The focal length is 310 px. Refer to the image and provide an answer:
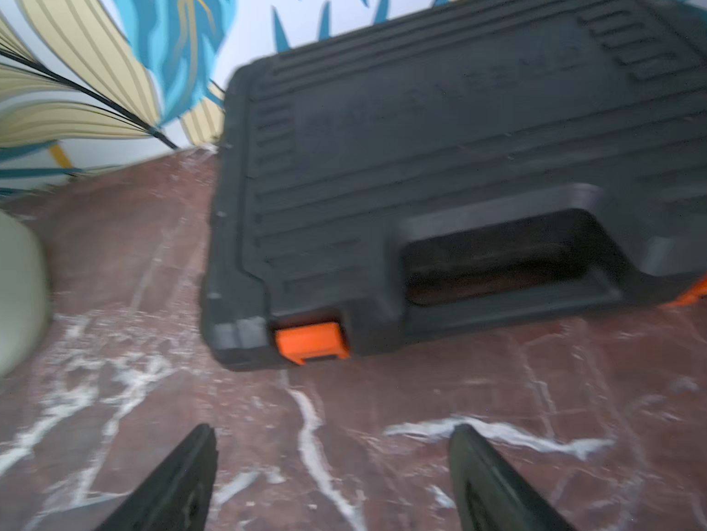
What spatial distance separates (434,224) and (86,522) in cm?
30.9

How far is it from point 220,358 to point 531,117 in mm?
246

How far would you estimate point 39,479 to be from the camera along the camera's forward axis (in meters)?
0.227

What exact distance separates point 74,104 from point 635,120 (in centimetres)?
53.2

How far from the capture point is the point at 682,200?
0.560 feet

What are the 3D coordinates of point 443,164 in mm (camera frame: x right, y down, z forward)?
(57, -61, 204)

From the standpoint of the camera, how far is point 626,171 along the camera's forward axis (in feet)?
0.599

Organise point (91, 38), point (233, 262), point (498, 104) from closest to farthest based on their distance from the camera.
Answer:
1. point (233, 262)
2. point (498, 104)
3. point (91, 38)

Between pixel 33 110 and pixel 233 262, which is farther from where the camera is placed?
pixel 33 110

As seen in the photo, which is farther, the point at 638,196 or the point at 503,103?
the point at 503,103

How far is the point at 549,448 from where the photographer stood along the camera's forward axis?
7.74 inches

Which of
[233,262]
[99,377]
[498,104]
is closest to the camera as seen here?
[233,262]

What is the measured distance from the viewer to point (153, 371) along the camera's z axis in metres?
0.253

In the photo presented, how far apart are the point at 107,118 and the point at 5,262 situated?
0.198m

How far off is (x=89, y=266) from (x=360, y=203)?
31.7 centimetres

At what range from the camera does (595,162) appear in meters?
0.188

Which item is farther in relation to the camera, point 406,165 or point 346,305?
point 406,165

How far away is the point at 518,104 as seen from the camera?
21.8cm

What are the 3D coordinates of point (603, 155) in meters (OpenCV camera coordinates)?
(0.144, -0.060, 0.190)

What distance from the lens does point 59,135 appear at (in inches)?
14.51

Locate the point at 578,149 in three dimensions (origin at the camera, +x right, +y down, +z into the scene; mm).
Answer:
(133, -64, 194)

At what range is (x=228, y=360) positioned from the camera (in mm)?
189

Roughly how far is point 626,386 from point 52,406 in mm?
437
